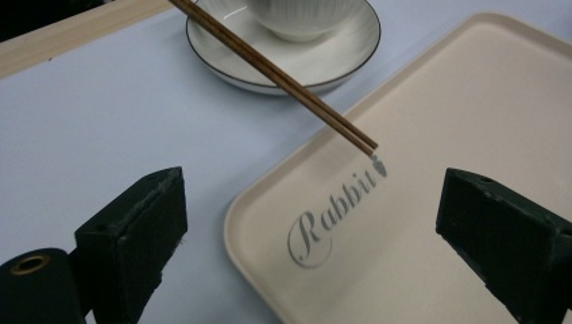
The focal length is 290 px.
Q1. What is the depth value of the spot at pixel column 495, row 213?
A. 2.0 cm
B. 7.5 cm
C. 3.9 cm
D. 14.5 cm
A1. B

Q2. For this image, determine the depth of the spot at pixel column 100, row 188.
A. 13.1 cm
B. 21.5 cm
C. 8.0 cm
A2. B

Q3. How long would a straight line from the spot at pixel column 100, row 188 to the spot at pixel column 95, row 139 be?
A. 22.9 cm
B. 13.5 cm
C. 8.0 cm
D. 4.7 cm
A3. D

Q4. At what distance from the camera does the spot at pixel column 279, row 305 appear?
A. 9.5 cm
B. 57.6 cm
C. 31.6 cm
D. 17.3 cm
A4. D

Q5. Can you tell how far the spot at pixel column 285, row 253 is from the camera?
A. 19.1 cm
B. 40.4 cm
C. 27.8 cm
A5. A

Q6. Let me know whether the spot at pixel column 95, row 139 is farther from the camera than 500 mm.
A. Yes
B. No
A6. B

